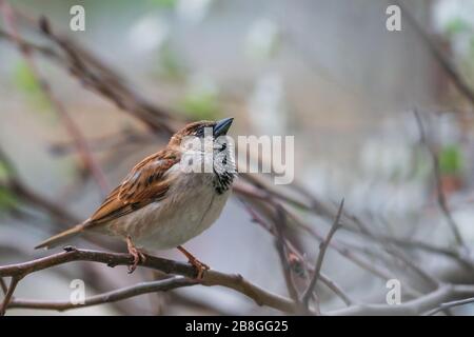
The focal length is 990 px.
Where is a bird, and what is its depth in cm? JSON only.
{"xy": [165, 196], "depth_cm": 57.9}
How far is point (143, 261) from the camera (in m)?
0.556
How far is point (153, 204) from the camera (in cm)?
58.0
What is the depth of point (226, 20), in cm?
73.5
